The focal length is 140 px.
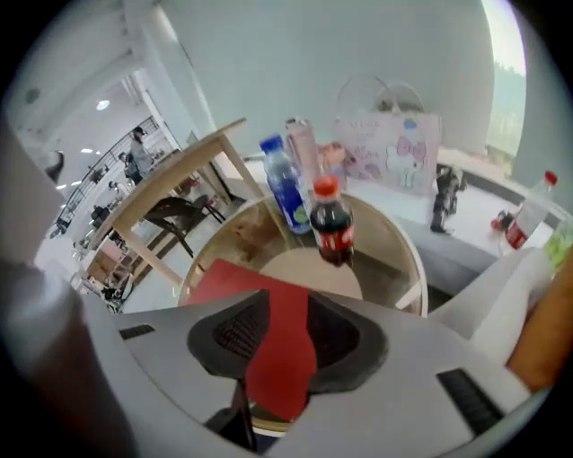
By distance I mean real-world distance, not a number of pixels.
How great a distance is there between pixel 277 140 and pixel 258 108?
0.725 meters

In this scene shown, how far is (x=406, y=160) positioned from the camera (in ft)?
0.960

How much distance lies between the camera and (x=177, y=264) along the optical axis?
1252 mm

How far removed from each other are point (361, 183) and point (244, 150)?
990mm

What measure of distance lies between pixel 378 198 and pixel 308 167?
27.1 cm

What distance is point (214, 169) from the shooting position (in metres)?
1.512

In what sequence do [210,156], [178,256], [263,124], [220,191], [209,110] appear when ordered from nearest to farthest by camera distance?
[210,156], [263,124], [209,110], [178,256], [220,191]

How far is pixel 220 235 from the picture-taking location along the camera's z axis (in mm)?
475

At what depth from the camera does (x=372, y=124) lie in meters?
0.291

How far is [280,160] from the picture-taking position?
0.214 metres

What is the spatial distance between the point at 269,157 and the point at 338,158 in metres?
0.257

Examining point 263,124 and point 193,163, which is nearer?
point 193,163

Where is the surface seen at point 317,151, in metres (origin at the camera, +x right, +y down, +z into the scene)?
(0.110, -0.276, 0.436)

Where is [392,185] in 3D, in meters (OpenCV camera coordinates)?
(0.340, -0.137, 0.356)

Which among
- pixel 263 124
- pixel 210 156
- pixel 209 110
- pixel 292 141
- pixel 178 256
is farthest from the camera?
pixel 178 256

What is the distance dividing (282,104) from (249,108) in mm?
289

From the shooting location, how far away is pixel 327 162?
1.258 feet

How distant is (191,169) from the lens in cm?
44.5

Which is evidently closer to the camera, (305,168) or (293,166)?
(293,166)

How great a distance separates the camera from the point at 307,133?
39.1 centimetres

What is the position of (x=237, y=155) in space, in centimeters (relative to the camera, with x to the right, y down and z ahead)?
(-23.4, -34.7, 57.8)

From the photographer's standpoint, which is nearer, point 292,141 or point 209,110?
point 292,141

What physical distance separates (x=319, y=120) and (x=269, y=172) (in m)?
0.491
